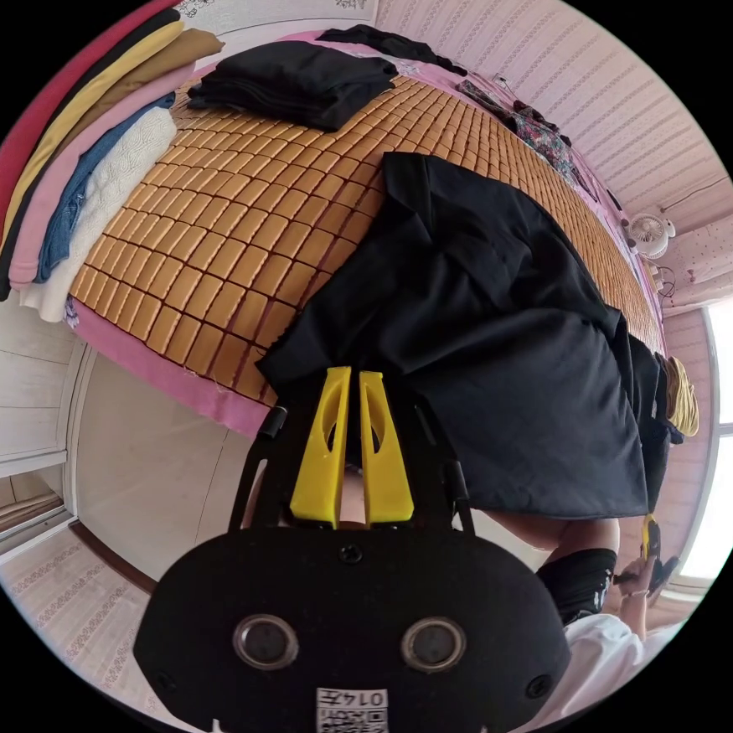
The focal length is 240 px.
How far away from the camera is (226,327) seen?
0.17 metres

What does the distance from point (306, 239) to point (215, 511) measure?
2.615ft

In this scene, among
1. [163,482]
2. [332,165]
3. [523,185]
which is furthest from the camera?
[163,482]

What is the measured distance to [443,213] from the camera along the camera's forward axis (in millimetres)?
222

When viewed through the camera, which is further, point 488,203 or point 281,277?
point 488,203

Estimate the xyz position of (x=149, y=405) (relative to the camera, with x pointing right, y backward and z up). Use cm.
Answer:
(-68.5, -54.2, -12.4)

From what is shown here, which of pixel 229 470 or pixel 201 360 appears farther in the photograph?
pixel 229 470

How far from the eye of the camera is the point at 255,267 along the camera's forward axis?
0.17 metres

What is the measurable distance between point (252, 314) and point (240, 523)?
0.509 feet

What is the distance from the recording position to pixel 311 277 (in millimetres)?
184

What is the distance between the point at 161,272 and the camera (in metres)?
0.15

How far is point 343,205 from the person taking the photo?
0.656ft

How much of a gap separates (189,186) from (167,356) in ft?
0.63

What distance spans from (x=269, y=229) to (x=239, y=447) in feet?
2.06

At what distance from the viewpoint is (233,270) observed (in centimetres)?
17.1

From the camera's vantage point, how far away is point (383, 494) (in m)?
0.07

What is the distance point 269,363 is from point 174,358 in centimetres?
8.6

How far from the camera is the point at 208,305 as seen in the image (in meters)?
0.16

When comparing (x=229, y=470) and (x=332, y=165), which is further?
(x=229, y=470)

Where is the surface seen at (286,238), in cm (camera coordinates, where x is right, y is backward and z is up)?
(-7.1, -18.3, 11.4)

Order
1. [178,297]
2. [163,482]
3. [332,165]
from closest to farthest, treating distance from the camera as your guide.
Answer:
[178,297] → [332,165] → [163,482]

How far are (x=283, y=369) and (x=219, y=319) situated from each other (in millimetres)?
70

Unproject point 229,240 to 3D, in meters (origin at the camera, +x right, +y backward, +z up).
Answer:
(-0.122, -0.172, 0.114)
